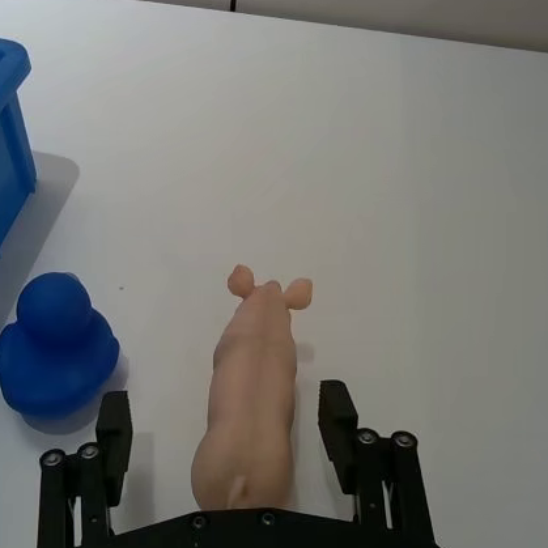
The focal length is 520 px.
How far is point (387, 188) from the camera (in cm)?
29.3
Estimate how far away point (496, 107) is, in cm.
34.5
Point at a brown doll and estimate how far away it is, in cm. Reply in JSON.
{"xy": [242, 468], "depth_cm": 15.6}
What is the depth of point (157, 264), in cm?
25.0
